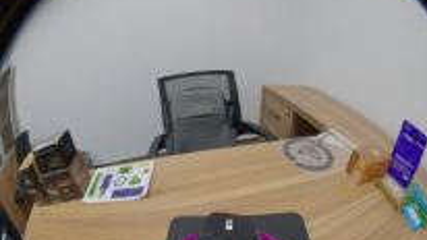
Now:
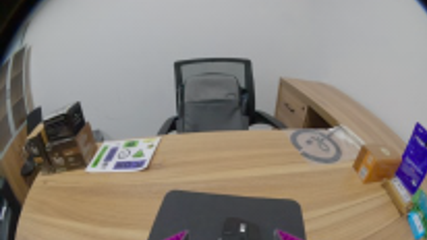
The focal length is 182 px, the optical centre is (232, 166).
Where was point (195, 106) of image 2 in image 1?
[183, 123]
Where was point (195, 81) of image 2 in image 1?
[181, 97]
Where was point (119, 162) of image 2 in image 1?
[116, 190]
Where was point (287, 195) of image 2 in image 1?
[288, 208]
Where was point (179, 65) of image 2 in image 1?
[162, 81]
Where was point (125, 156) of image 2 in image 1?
[121, 183]
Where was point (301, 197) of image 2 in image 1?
[302, 208]
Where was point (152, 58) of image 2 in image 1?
[134, 75]
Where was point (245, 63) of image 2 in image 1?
[228, 74]
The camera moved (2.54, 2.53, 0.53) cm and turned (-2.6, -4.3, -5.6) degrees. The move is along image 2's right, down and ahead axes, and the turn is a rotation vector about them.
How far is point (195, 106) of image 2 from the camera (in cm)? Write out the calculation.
In image 1: (183, 123)
Lens distortion: small
Without the rotation = (183, 123) rotated by (2.6, 4.3, 5.6) degrees = (202, 111)
Disparity in x = 202 - 195 = 7 px, too small to triangulate
Depth ≈ 79.4 cm
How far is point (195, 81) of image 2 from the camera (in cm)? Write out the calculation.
In image 1: (181, 97)
Lens distortion: too large to triangulate
Depth ≈ 76.3 cm
